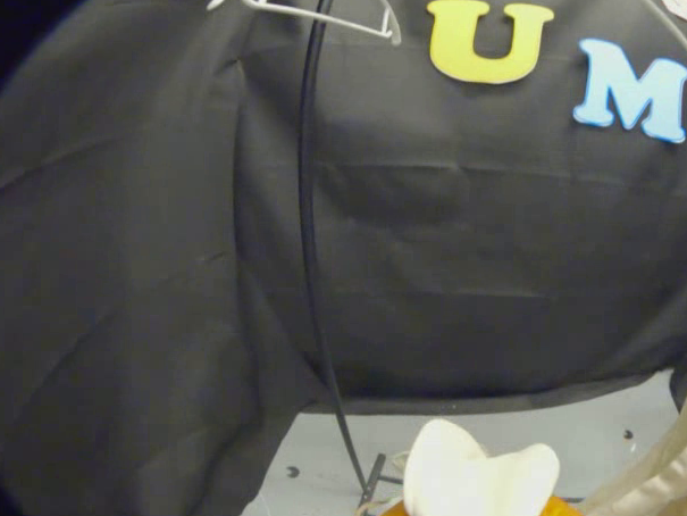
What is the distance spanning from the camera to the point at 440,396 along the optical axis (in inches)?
46.83

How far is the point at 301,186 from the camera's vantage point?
0.496 metres

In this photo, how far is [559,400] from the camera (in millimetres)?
1059

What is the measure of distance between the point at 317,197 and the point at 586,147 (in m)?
0.741

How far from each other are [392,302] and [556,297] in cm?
50.6

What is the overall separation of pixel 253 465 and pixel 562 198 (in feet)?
4.062

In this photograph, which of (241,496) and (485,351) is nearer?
(241,496)

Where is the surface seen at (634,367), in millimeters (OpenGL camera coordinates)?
(1089, -479, -998)

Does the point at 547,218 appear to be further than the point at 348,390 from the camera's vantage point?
No

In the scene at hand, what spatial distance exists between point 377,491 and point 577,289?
3.032 feet

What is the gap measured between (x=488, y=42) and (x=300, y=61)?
49.6 centimetres

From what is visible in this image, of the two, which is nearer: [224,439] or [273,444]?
[224,439]

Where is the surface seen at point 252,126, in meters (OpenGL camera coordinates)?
(-0.283, 0.407, -0.943)

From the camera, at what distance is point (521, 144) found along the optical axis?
814mm

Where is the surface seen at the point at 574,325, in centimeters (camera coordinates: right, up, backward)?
(73.1, -24.4, -97.3)

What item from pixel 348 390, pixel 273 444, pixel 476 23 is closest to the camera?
pixel 476 23

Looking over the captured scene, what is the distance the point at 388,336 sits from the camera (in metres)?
1.114

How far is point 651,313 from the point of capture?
89.6 cm

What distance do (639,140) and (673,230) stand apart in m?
0.357

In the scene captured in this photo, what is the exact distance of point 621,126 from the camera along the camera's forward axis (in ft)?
2.329

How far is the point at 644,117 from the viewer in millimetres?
678

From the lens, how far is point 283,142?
94.7 cm

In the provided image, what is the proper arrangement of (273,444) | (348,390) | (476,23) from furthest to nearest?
(348,390)
(273,444)
(476,23)
